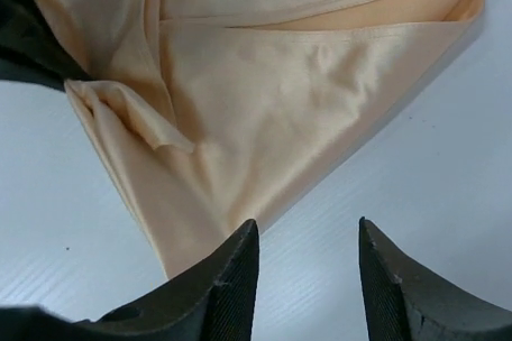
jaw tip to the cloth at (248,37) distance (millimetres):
165
